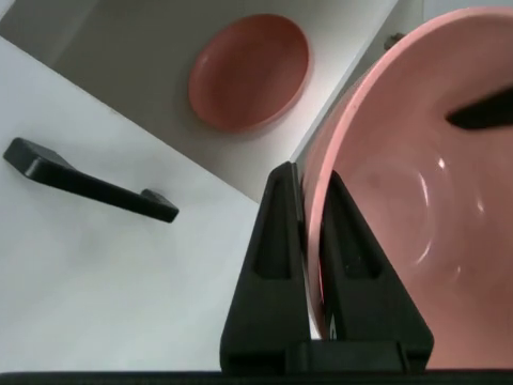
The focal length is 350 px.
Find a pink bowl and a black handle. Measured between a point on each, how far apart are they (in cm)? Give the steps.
Pink bowl: at (473, 214), depth ~ 18.5 cm
Black handle: at (89, 183), depth ~ 18.2 cm
Gap across the image ~ 20.2 cm
Depth gap = 18.5 - 18.2 = 0.3 cm
Total distance = sqrt(gap across the image**2 + depth gap**2) = sqrt(20.2**2 + 0.3**2) = 20.2 cm
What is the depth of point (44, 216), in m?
0.191
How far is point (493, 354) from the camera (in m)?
0.161
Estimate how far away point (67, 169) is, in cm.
17.1
